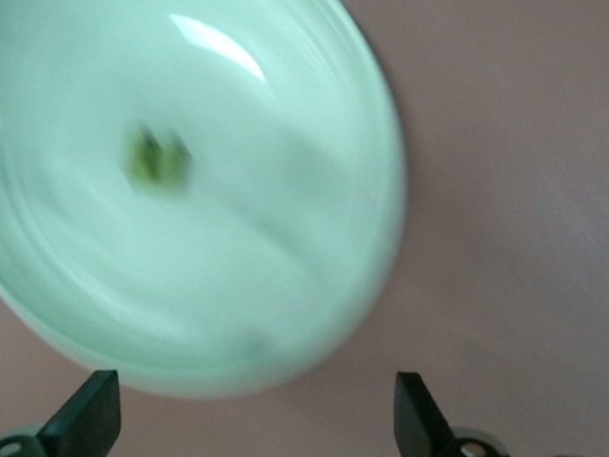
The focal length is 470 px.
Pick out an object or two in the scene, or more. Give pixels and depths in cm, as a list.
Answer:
- green plate (354, 108): 17.4 cm

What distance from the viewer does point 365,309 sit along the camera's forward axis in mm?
219

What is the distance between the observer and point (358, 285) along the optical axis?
19.3 centimetres

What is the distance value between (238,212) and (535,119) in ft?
0.412

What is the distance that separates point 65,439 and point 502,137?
0.590 feet

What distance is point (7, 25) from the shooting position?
0.183 m

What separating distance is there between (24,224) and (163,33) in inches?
4.51

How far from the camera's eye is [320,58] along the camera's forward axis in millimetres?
172

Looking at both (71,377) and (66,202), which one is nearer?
(66,202)

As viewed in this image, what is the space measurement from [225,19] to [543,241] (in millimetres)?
157

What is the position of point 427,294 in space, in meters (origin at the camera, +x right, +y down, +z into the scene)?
(0.055, 0.029, 0.213)

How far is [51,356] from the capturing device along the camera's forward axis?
0.838 ft

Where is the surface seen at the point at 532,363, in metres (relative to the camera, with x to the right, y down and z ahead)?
(0.104, 0.062, 0.217)

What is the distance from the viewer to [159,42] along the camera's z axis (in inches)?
7.27

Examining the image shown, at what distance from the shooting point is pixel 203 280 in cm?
21.8

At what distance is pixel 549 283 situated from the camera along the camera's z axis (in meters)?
0.204

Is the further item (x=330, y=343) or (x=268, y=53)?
(x=330, y=343)

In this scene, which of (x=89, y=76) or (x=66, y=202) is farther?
(x=66, y=202)
